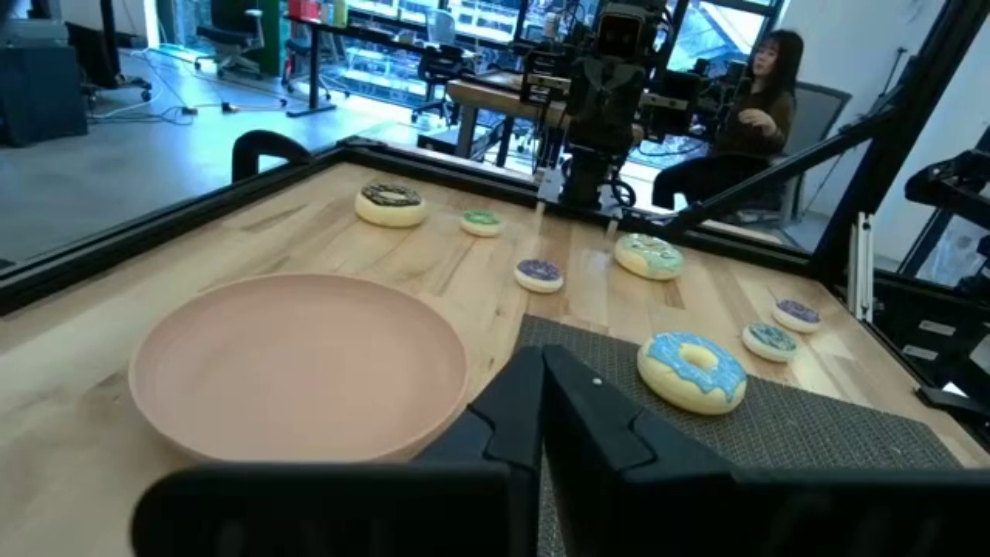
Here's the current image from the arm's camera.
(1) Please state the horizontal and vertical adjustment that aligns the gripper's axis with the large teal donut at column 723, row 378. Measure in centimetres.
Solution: Shift 15.5 centimetres right and 13.6 centimetres down.
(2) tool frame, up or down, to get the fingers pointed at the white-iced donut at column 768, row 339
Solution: You'd move down.
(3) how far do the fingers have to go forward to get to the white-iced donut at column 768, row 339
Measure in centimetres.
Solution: Close to 33.6 centimetres.
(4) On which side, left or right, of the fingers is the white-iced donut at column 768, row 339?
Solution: Right, judging by the image.
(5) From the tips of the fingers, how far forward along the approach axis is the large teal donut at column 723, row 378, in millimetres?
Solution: Approx. 228 millimetres.
